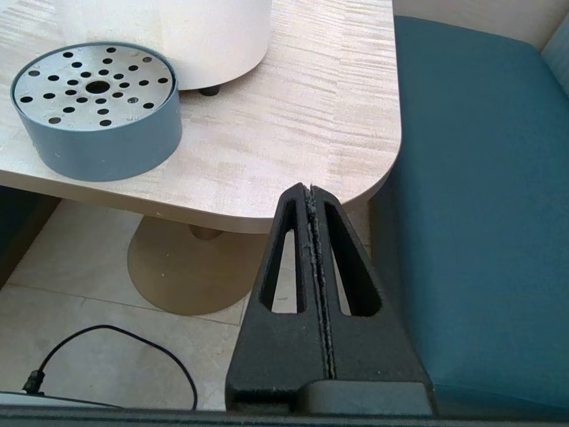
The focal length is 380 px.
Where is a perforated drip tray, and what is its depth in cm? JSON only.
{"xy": [95, 92], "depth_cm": 30.3}
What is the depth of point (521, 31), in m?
1.165
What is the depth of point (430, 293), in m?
0.617
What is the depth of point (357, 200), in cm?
32.1
